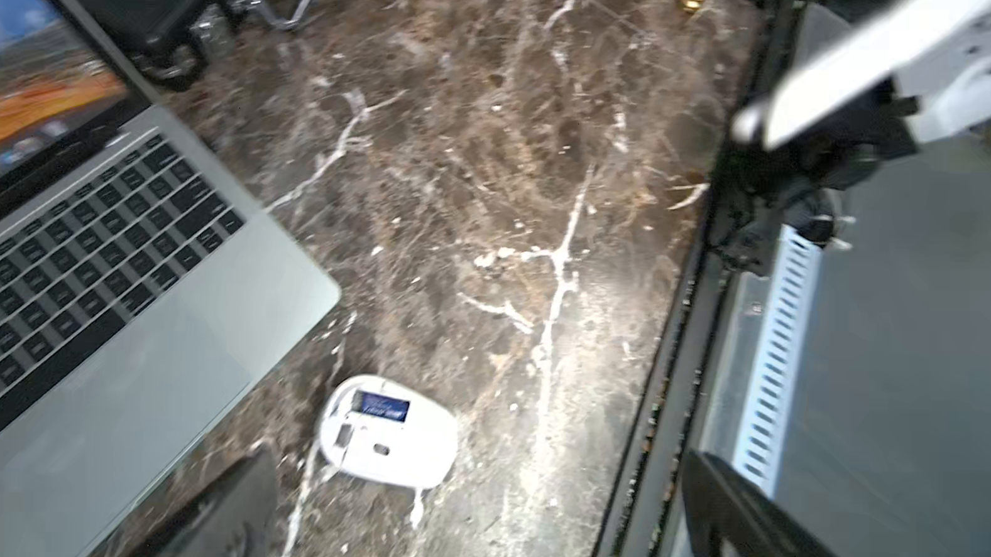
### Which direction, left or right, would the laptop need to go to end up on the other side of the white wireless mouse as seen by the camera?
Right

### If the white wireless mouse drifted to the right in the image, would it gain clearance from the laptop?
Yes

### Scanning the photo from top to bottom, do you reach the white wireless mouse after the laptop?
Yes

